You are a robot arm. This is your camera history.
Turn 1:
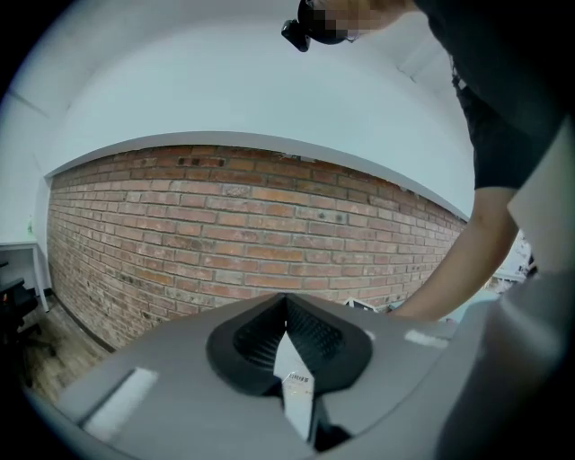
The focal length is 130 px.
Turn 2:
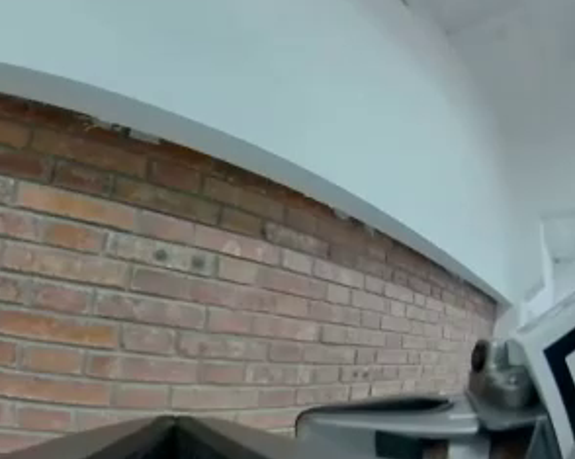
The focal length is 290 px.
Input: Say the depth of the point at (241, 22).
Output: 60.3 cm
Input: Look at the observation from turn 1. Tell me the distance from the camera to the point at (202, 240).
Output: 47.6 cm
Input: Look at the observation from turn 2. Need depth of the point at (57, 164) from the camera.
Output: 42.4 cm
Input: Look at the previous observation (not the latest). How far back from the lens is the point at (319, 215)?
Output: 54.9 cm
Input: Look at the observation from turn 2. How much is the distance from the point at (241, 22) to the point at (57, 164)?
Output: 49.4 cm
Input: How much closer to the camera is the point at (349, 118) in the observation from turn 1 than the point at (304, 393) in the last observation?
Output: 31.0 cm
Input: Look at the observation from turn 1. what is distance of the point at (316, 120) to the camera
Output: 40.5 cm
